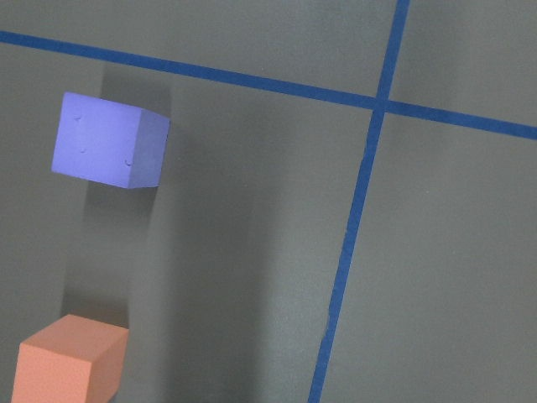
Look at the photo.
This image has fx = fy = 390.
Teleop here, how wide is the purple block @ (111, 143) so I can set the jaws? A rough figure will do. 8 cm
